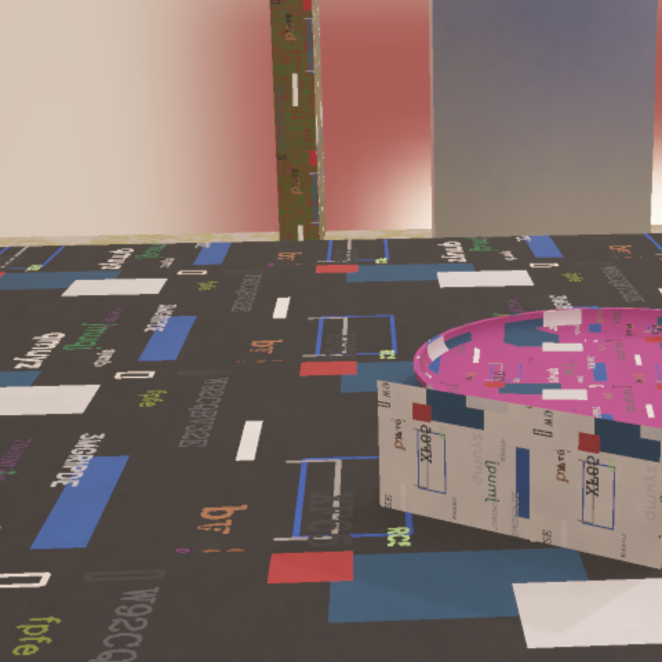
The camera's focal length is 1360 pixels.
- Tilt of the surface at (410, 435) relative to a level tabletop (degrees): 90
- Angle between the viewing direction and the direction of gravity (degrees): 75
